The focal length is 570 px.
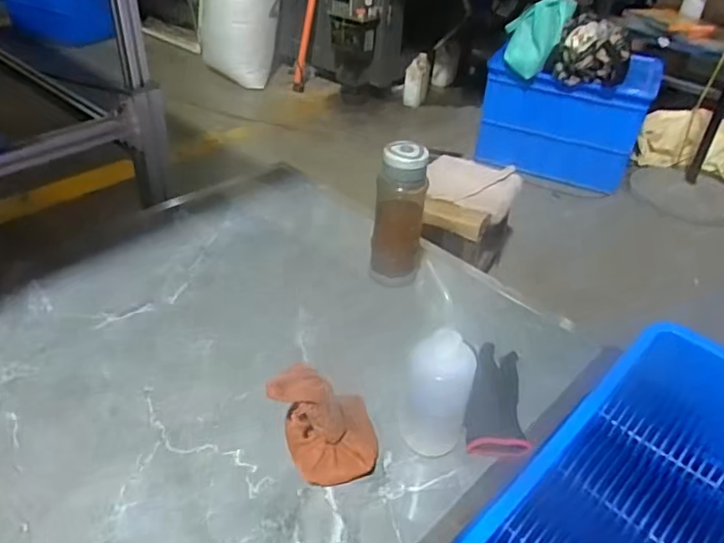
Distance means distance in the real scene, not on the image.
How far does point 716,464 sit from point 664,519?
108mm

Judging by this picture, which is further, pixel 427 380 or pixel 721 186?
pixel 721 186

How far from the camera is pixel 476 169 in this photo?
65.52 inches

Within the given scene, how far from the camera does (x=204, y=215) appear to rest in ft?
3.486

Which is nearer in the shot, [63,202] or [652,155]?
[63,202]

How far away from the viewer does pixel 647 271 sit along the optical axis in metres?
1.366

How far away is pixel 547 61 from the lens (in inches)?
85.68

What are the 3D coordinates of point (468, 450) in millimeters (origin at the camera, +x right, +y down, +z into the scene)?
(128, 214, 681)

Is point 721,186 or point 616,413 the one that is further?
point 721,186

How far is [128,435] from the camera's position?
67.1 cm

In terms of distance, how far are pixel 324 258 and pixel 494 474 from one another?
17.76 inches

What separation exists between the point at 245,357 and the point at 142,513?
0.238 m

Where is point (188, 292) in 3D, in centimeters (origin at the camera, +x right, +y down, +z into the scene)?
(-27.2, 3.2, 89.0)

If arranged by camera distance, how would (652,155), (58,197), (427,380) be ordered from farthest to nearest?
(652,155)
(58,197)
(427,380)

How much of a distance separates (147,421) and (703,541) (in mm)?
688

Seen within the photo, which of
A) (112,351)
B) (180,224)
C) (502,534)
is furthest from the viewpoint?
(180,224)

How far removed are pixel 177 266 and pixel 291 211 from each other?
0.814 feet

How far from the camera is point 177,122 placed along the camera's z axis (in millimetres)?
2534

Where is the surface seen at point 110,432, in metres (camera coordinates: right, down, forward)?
(-0.297, 0.191, 0.673)

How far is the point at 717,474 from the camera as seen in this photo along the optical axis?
2.431 ft

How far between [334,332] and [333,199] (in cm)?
37.8

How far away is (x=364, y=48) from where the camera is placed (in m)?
2.736

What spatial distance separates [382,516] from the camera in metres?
0.614
